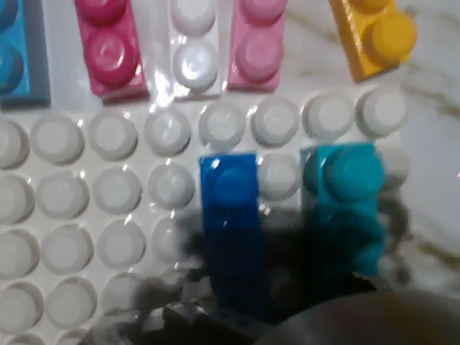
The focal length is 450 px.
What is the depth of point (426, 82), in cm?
30.2
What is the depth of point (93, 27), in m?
0.249
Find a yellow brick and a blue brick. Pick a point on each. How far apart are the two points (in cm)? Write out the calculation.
Yellow brick: pixel (393, 39), depth ≈ 26.2 cm
Blue brick: pixel (5, 50), depth ≈ 23.6 cm
Gap in the image plane ≈ 21.2 cm
Depth gap = 26.2 − 23.6 = 2.6 cm
Distance = √(gap in the image plane² + depth gap²) = √(21.2² + 2.6²) = 21.4 cm
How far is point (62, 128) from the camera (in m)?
0.254
